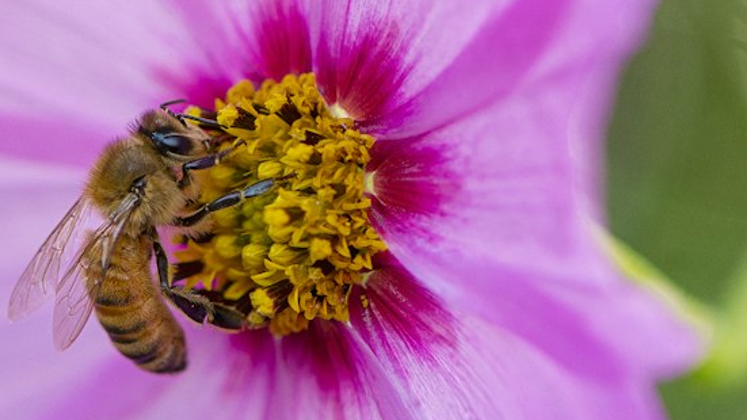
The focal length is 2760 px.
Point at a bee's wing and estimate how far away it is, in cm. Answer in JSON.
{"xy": [86, 277], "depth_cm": 13.2}
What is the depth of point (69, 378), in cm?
13.6
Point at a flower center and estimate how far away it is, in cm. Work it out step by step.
Position in the image: (286, 210)
Endpoints: (278, 332), (289, 73)
Span in the image = sqrt((289 - 278)^2 + (332 - 73)^2) = 259 px
True span: about 1.2 cm
Distance = focal length * true span / span in the image = 2760 * 1.2 / 259 = 12.8 cm
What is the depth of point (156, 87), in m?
0.136
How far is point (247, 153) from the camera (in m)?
0.132
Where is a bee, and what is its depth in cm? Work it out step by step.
Position in the image: (133, 244)
Endpoints: (69, 346), (179, 102)
Span in the image = sqrt((179 - 69)^2 + (346 - 102)^2) = 268 px
True span: about 1.3 cm
Distance = focal length * true span / span in the image = 2760 * 1.3 / 268 = 13.4 cm
